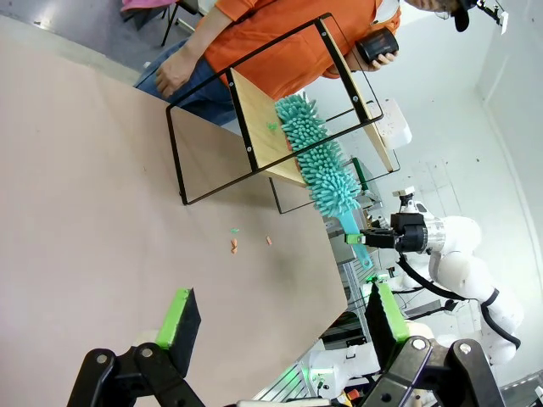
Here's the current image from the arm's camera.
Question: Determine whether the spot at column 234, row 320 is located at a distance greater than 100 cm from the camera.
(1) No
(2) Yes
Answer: 1

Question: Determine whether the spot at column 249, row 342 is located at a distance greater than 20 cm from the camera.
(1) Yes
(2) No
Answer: 1

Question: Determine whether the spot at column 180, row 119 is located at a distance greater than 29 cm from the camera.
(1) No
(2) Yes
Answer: 2

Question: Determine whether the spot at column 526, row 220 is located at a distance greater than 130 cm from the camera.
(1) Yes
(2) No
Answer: 1

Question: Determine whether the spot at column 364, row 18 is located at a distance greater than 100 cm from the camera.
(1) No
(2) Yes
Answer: 1

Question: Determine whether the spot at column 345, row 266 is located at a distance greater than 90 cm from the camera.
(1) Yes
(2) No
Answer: 1

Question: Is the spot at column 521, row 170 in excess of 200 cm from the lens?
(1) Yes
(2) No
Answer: 1

